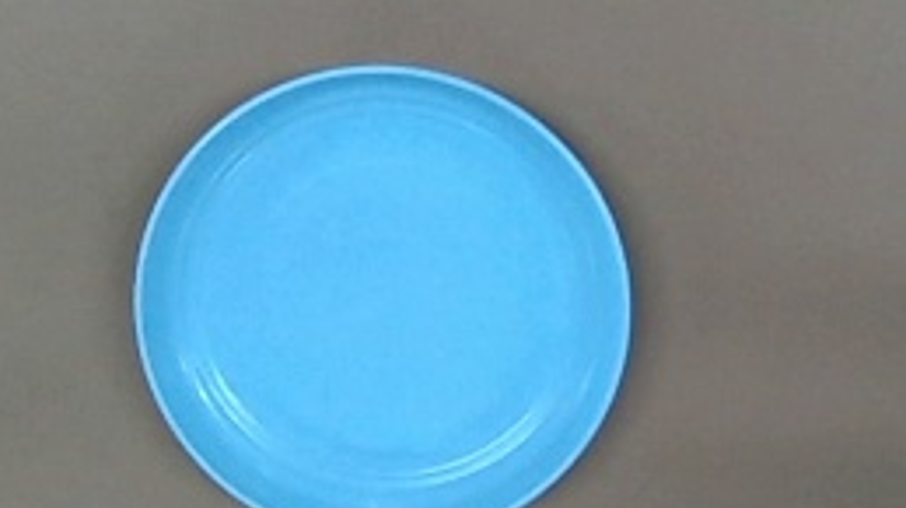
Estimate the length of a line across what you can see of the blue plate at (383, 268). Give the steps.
Physical size ≈ 19.8 cm
Edges: (138, 306), (627, 306)
Size in pixels = 627 - 138 = 489 px
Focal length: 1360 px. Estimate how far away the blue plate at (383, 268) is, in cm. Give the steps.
Distance = focal length · physical size / size in pixels = 1360 · 19.8 / 489 = 55.1 cm
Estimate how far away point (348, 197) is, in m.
0.55
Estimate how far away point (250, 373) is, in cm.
56.3
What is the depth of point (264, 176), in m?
0.55
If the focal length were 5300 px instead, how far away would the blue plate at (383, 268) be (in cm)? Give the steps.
Distance = focal length · physical size / size in pixels = 5300 · 19.8 / 489 = 214.6 cm
